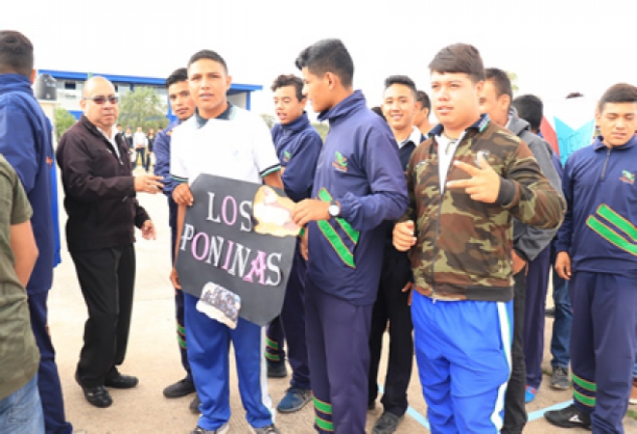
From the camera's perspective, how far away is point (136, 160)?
24.8m

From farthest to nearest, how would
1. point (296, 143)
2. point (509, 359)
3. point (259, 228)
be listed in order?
1. point (296, 143)
2. point (259, 228)
3. point (509, 359)

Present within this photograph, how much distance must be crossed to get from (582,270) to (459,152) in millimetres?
1447

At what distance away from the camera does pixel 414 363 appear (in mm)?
4234

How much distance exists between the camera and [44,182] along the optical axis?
266 centimetres

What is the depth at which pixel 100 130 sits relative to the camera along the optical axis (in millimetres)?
3406

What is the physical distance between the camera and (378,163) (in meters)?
2.31

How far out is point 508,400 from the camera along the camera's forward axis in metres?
2.70

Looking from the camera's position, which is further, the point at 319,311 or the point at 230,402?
the point at 230,402

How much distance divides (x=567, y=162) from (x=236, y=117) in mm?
2280

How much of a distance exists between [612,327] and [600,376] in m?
0.31

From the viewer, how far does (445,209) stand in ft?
7.21

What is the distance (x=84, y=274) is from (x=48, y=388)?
830mm

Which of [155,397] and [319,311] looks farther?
[155,397]

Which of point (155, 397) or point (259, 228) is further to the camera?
point (155, 397)

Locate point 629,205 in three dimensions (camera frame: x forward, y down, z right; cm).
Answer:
(285, -7, 188)

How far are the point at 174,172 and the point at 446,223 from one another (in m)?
1.76

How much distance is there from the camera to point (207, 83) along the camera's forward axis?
281 cm

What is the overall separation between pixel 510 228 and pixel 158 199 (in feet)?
43.0

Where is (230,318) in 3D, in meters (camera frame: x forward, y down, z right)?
(2.71, 0.58, -0.51)

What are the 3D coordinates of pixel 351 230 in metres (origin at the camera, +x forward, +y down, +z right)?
(2.41, 0.07, 0.17)

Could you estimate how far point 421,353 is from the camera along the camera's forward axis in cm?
237

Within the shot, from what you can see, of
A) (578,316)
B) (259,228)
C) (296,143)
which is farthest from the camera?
(296,143)
